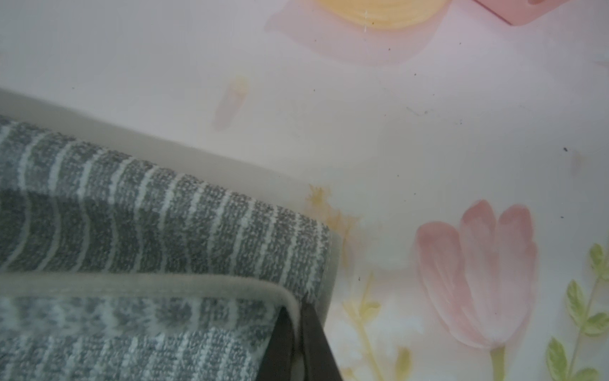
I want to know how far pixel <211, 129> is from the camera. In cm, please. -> Around 14.5cm
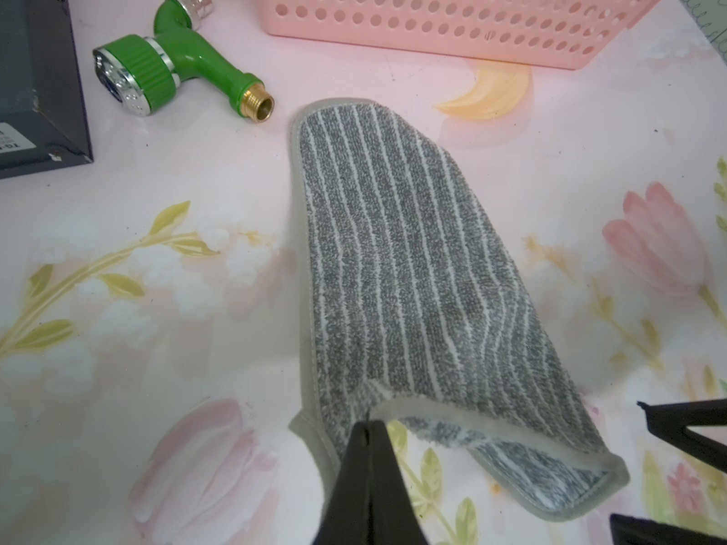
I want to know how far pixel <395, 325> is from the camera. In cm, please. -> Around 20.0cm
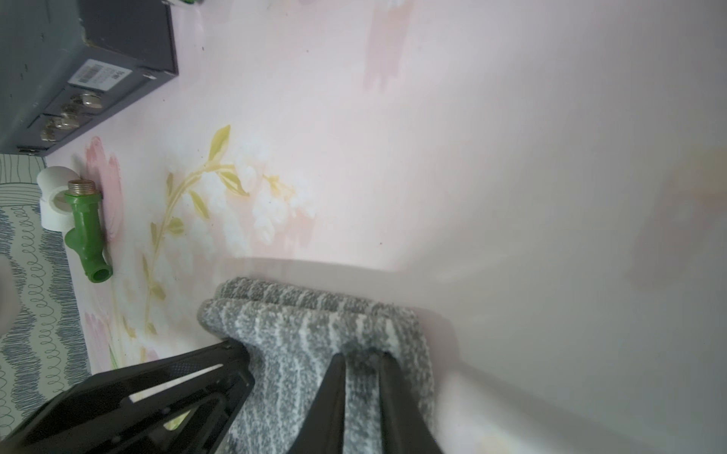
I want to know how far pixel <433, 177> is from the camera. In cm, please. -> Around 9.6cm
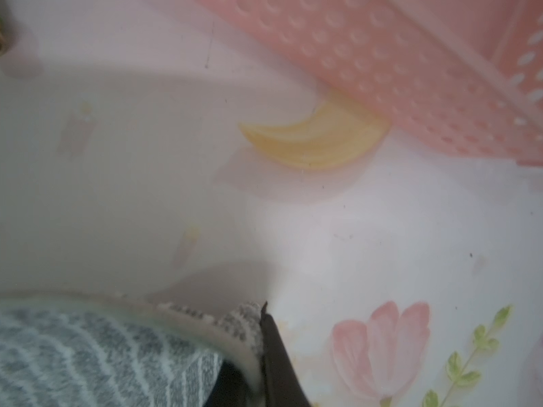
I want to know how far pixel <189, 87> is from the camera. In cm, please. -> Around 15.5cm
